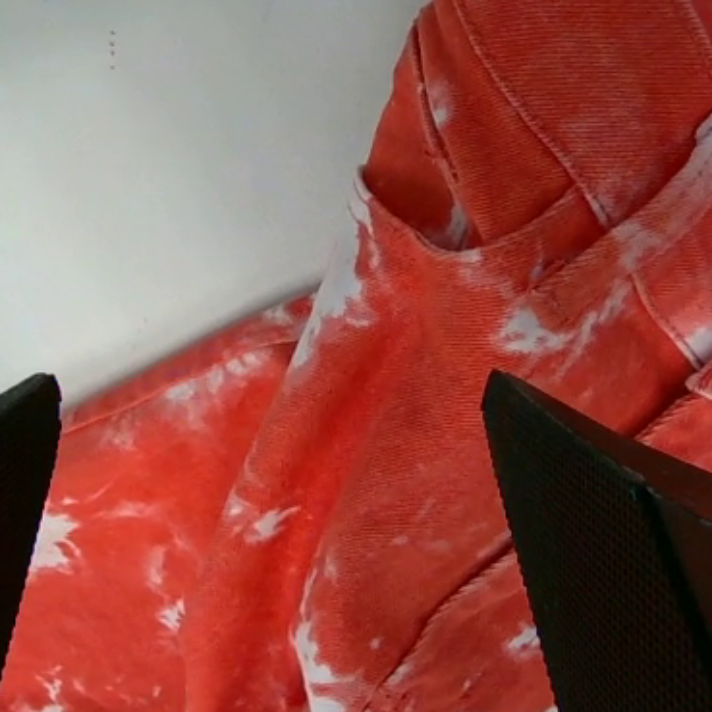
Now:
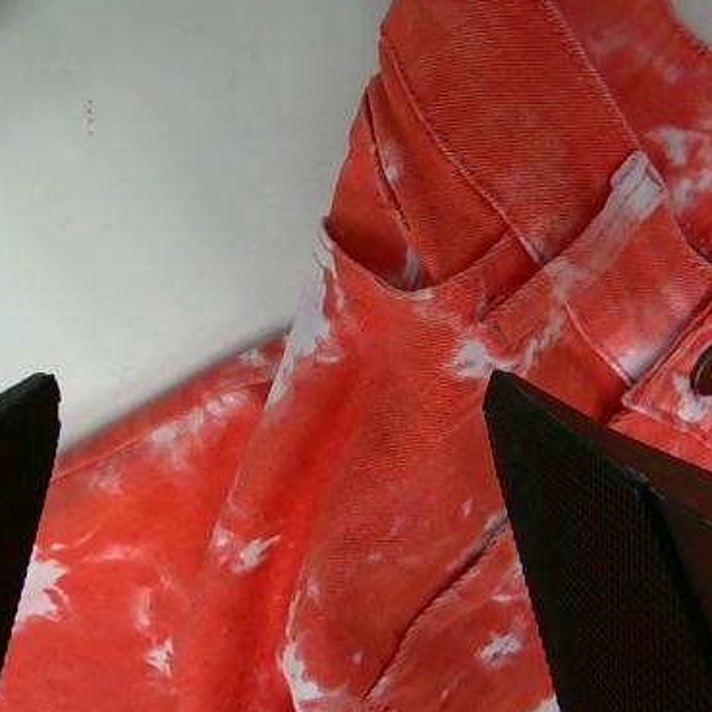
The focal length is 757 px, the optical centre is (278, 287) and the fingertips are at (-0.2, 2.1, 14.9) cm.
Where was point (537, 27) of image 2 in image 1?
out of view
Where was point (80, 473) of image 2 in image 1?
[93, 428]
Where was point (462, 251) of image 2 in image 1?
[517, 208]
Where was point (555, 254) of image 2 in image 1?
[626, 215]
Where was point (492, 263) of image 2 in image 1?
[552, 223]
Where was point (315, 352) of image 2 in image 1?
[345, 313]
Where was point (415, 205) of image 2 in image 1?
[466, 153]
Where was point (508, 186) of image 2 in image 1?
[575, 134]
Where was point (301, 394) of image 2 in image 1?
[328, 359]
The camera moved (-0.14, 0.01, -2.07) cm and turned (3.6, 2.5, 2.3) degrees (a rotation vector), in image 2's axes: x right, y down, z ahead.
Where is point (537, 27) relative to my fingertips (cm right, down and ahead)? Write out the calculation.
Same point in image 1: out of view, so can't triangulate
Depth by eye ≈ 17.6 cm
Right of the camera = (x - centre x) · depth / focal length = (537 - 278) · 17.6 / 757 = 6.0 cm
Down from the camera = (y - centre y) · depth / focal length = (27 - 287) · 17.6 / 757 = -6.0 cm
From the fingertips = (right, down, depth) - fingertips = (6.0, -6.0, 17.6) - (-0.2, 2.1, 14.9) = (6.2, -8.1, 2.7) cm
Between the fingers? no
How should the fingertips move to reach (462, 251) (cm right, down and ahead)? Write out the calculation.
Same point in image 1: (517, 208)
Lens distortion: small
Corrected for the turn = (517, 208) rotated by (-3.6, -2.5, -2.3) degrees = (478, 248)
Shift in x = 478 - 462 = 16 px
Pixels from centre = 478 - 278 = 200 px
Depth = (focal length · move right - pixels from centre · move ahead) / shift = (757 · (-0.14) - 200 · (-2.07)) / 16 = (-105.98 - (-414)) / 16 = 308.02 / 16 = 19.3 cm
Right of the camera = (x - centre x) · depth / focal length = (462 - 278) · 19.3 / 757 = 4.7 cm
Down from the camera = (y - centre y) · depth / focal length = (251 - 287) · 19.3 / 757 = -0.9 cm
From the fingertips = (right, down, depth) - fingertips = (4.7, -0.9, 19.3) - (-0.2, 2.1, 14.9) = (4.9, -3.0, 4.4) cm
Between the fingers? no
